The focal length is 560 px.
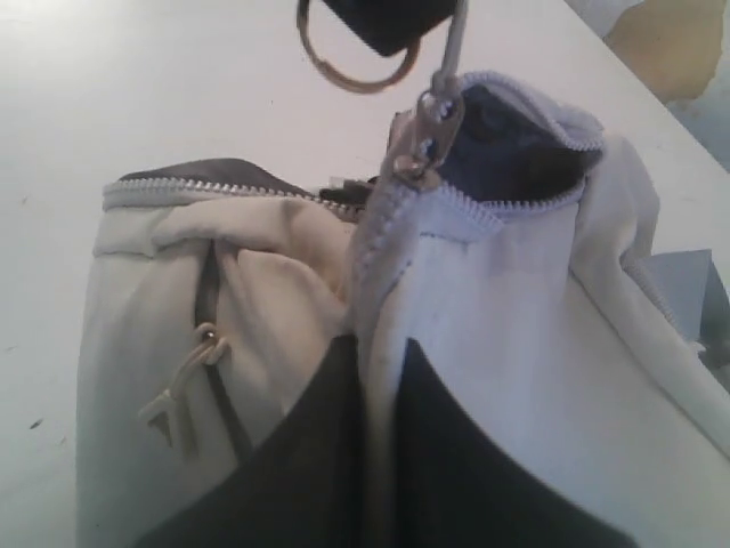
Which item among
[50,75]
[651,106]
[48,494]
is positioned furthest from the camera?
[651,106]

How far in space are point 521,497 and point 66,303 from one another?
0.921 feet

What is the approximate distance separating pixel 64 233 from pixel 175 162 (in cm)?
7.5

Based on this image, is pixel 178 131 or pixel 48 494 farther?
pixel 178 131

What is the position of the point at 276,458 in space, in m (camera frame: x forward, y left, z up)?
(0.076, 0.012, -0.028)

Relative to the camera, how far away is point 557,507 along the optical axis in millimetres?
65

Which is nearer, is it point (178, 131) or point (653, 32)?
point (178, 131)

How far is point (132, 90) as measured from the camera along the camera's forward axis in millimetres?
367

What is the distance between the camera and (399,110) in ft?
1.386

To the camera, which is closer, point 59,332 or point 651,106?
point 59,332

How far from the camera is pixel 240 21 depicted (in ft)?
1.397

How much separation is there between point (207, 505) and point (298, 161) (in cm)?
32.0

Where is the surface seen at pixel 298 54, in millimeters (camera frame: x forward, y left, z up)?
(424, 49, 146)

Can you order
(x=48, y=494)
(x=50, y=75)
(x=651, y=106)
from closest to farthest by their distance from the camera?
(x=48, y=494) → (x=50, y=75) → (x=651, y=106)

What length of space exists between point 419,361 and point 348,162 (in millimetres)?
291

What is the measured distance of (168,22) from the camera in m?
0.406

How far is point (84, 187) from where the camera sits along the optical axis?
323mm

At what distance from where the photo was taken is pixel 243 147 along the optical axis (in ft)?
1.200

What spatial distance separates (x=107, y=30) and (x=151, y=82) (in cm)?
5.4

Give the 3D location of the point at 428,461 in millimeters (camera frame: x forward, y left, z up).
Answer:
(75, -9, -28)

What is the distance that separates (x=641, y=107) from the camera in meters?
0.495

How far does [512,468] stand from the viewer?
73 millimetres

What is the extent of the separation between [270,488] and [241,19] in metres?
0.419
